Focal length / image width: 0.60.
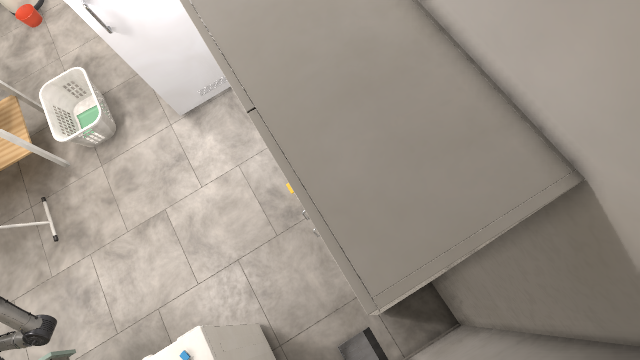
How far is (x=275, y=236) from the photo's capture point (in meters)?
2.584

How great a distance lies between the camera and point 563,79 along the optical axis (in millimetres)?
508

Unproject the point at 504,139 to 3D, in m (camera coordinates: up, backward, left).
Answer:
(0.064, -0.612, -0.290)

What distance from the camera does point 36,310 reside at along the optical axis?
2.660 meters

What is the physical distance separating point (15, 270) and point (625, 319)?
3450 millimetres

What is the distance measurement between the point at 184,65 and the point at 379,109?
7.489 feet

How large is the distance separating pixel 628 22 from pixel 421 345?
2.182 metres

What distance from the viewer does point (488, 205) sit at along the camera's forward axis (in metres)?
0.583

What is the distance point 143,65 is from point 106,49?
4.021 ft

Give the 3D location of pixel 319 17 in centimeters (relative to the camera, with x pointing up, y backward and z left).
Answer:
(30.9, -74.2, 0.1)

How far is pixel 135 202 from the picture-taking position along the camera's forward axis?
9.248 feet

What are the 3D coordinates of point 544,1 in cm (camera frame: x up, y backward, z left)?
(21.4, -46.7, -26.9)

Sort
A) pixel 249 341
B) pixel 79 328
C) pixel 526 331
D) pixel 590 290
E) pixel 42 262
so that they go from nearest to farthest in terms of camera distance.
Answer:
pixel 590 290 < pixel 526 331 < pixel 249 341 < pixel 79 328 < pixel 42 262

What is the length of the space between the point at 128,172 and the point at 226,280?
1.147 metres

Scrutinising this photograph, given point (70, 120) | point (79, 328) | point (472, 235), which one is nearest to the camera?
point (472, 235)

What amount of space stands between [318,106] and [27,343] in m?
1.737

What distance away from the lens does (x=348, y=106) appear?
2.203ft

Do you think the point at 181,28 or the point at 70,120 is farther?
the point at 70,120

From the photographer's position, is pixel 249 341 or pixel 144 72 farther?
pixel 144 72

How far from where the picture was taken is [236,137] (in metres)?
2.871

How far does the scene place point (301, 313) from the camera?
240.1 cm

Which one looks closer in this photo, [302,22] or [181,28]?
[302,22]

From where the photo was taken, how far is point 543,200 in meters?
0.574
